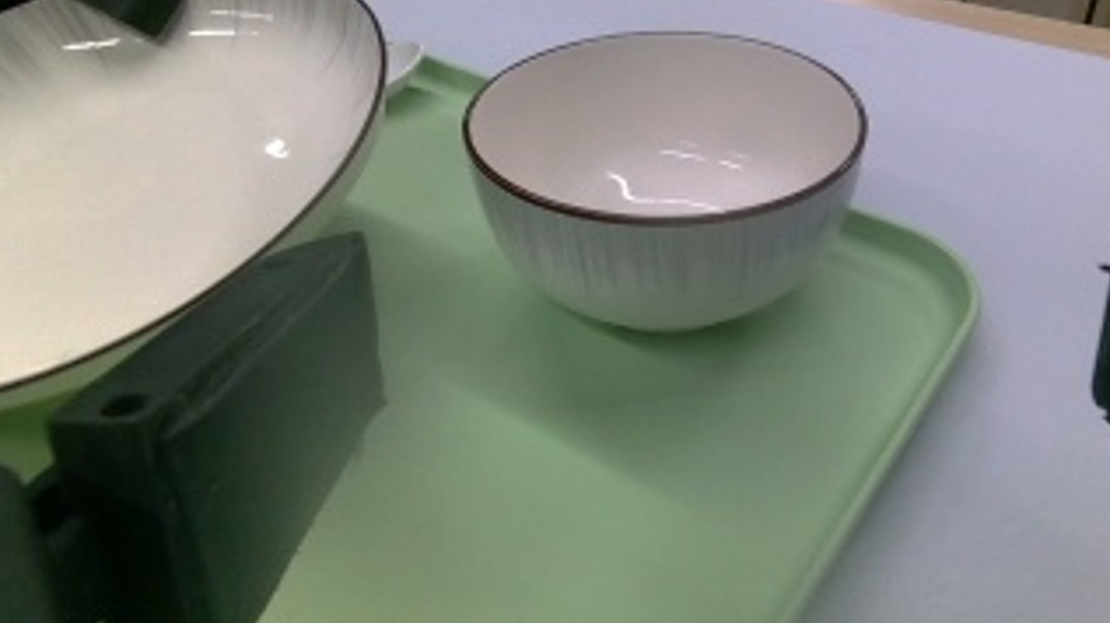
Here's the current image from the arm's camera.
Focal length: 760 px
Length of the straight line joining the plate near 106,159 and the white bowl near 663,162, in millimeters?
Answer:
around 191 mm
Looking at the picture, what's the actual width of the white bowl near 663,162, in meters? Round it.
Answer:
around 0.10 m
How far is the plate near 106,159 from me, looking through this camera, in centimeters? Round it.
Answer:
around 26 cm
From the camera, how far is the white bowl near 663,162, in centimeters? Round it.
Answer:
around 28 cm
